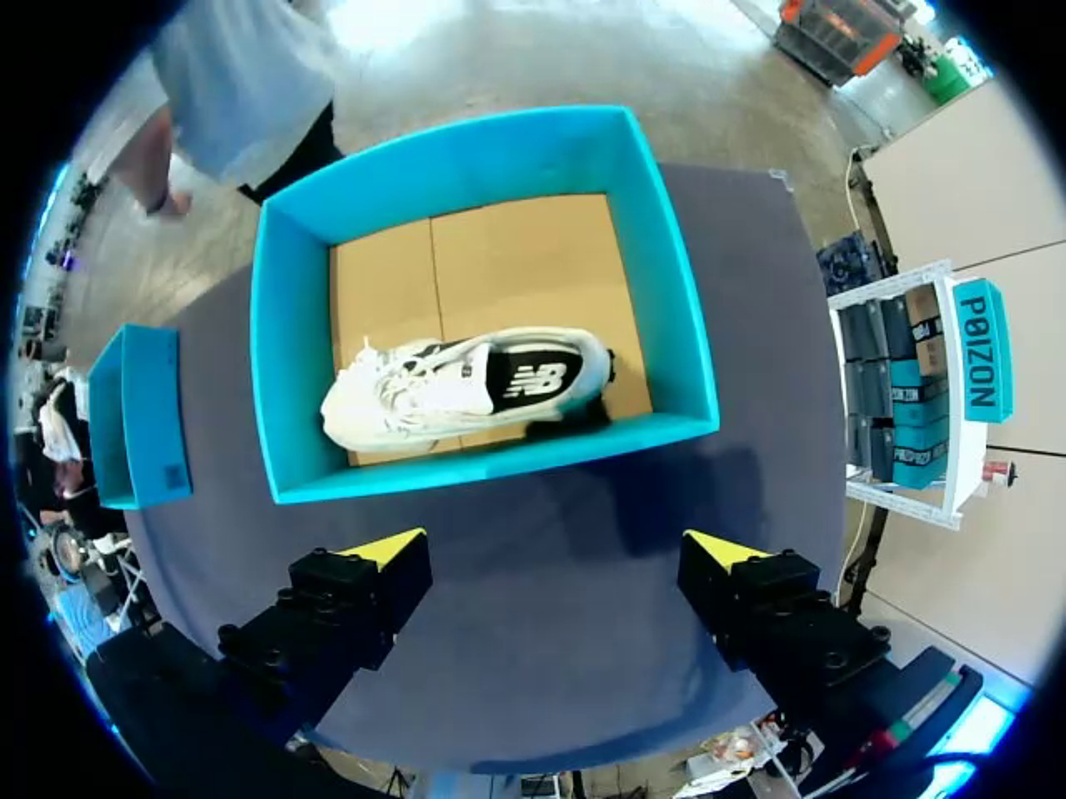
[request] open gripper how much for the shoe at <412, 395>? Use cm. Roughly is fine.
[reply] approx. 7 centimetres
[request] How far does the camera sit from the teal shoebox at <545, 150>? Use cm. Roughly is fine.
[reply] approx. 28 centimetres
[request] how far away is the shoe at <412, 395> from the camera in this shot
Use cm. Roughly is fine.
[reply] approx. 27 centimetres
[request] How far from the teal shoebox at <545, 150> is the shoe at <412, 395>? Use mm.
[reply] approx. 266 millimetres
